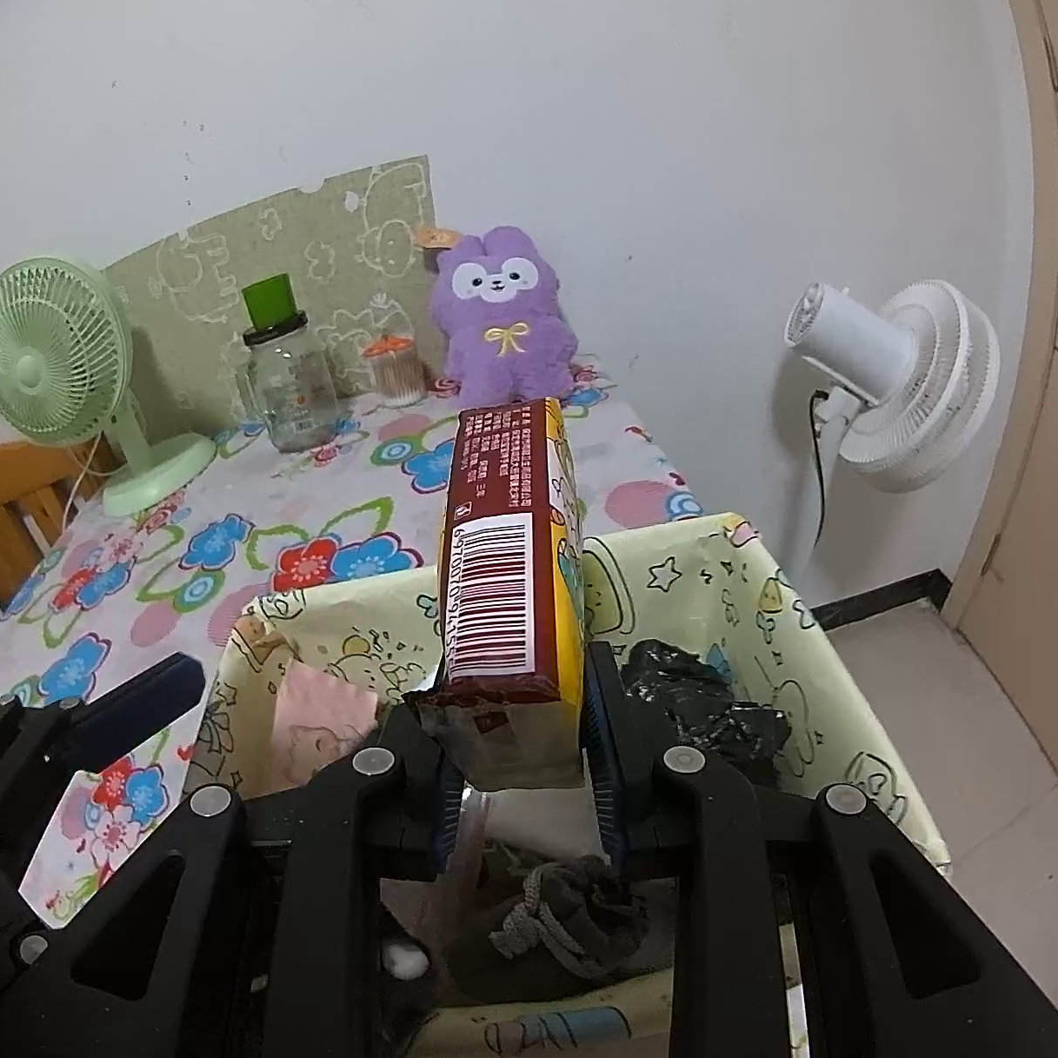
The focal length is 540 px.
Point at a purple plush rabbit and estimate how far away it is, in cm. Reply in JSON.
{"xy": [512, 345], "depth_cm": 50.8}
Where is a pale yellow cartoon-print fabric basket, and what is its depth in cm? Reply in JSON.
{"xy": [701, 585], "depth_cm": 20.1}
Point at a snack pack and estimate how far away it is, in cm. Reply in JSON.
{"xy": [502, 707], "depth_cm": 7.2}
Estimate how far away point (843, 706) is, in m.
0.121
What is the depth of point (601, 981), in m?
0.106
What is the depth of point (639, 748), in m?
0.082
